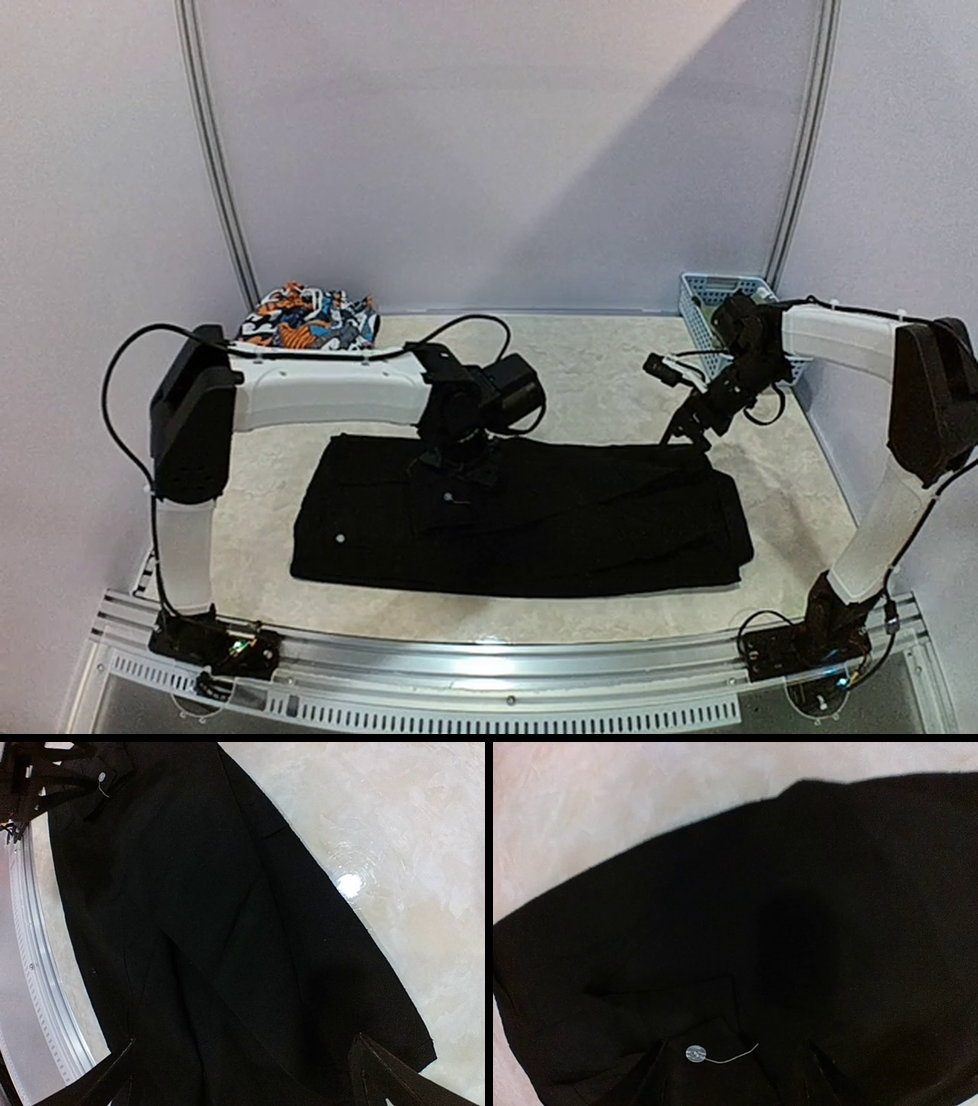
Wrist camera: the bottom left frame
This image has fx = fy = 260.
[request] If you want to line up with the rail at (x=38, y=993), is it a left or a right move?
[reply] Left.
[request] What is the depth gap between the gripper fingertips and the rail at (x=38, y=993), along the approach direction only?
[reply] 17.6 centimeters.
